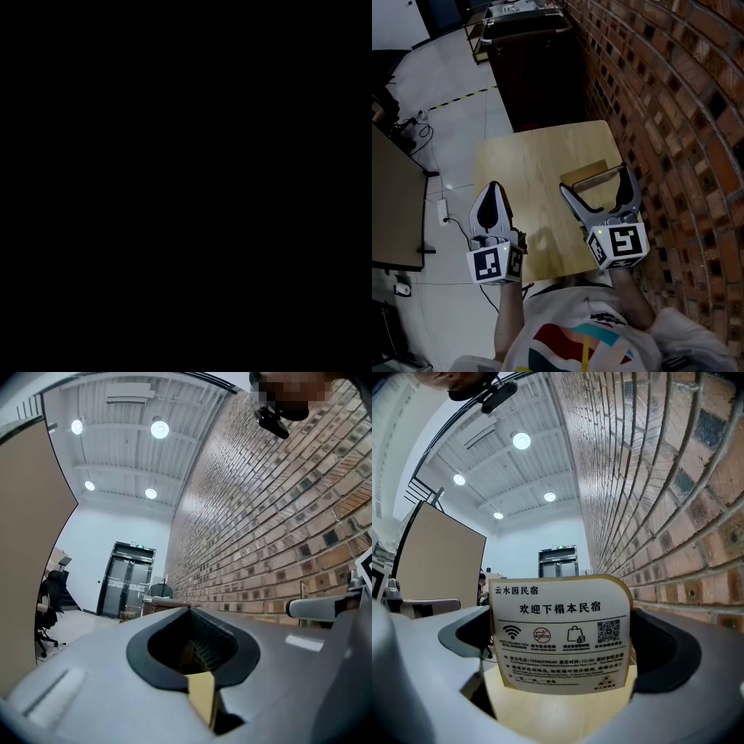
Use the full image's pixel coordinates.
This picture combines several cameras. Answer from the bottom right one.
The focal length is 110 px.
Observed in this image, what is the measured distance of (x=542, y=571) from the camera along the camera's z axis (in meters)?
5.221

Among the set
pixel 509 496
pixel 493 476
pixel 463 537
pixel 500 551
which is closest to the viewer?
pixel 463 537

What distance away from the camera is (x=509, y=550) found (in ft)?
19.582

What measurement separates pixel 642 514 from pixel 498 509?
7.358 meters

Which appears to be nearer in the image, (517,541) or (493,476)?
(493,476)

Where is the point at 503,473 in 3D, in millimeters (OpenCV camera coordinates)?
(-2419, -3696, 3840)

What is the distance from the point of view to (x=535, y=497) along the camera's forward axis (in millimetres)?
5531

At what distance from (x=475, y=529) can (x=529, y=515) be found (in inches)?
124.90

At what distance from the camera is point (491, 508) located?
18.384 ft

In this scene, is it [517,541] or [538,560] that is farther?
[517,541]

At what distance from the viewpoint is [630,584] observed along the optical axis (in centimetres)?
43.1

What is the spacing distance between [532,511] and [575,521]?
2.808m

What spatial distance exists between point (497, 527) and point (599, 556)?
7.119m

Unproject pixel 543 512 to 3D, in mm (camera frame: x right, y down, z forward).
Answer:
(-876, -2643, 6056)

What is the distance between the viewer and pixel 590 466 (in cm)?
76.9

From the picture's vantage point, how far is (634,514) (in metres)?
0.314

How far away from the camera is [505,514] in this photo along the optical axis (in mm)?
6412
